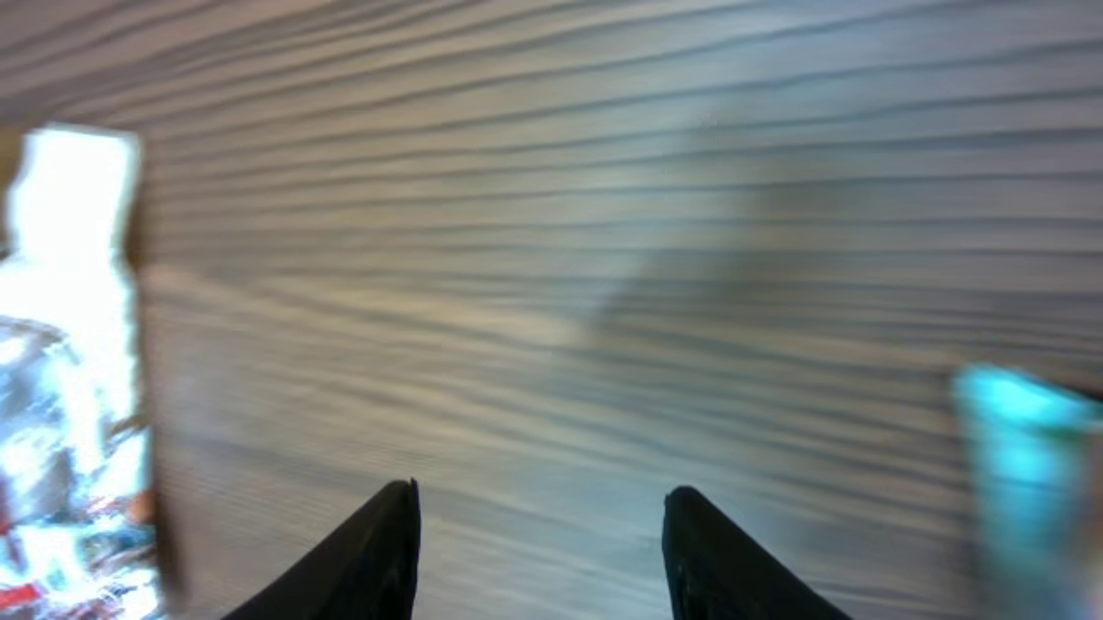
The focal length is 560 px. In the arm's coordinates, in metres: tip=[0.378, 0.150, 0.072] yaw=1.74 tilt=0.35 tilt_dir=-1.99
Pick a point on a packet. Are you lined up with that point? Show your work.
Packet: at (78, 562)
Where the gripper would land: (625, 365)
Error right in the picture ≈ -0.228 m
Error up in the picture ≈ -0.105 m
Picture right, in the arm's axes = (cos(yaw), sin(yaw)) = (cos(1.74), sin(1.74)) = (-0.168, 0.986)
Picture up, in the arm's axes = (-sin(yaw), cos(yaw)) = (-0.986, -0.168)
Move = error right * picture right + error up * picture up = -0.228 * (-0.168, 0.986) + (-0.105) * (-0.986, -0.168) = (0.142, -0.207) m
Target = tip + move = (0.378, 0.150) + (0.142, -0.207) = (0.520, -0.057) m
Length of the move = sqrt(0.142^2 + (-0.207)^2) = 0.251 m
Lined up (within 0.02 m)? 0.251 >= 0.02, so no
